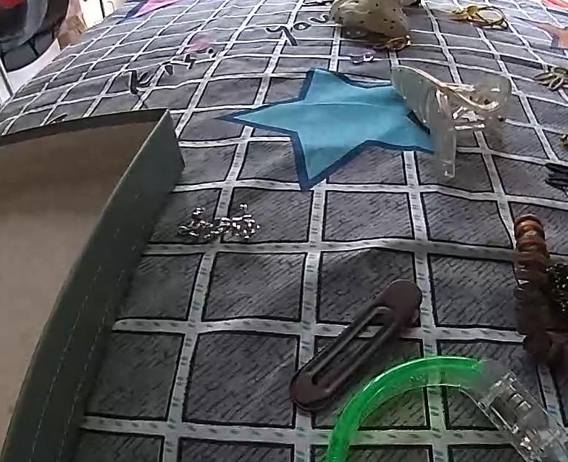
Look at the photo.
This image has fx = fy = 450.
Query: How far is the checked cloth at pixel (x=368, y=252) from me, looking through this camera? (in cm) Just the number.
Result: 17.7
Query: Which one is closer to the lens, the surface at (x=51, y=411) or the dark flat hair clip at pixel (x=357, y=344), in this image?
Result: surface at (x=51, y=411)
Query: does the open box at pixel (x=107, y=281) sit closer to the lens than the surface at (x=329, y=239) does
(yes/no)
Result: Yes.
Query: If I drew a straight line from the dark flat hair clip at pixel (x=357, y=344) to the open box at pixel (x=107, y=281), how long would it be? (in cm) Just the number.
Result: 9.6
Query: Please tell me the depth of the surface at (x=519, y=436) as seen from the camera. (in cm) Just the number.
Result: 11.2
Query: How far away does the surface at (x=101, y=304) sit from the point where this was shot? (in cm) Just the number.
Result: 15.5
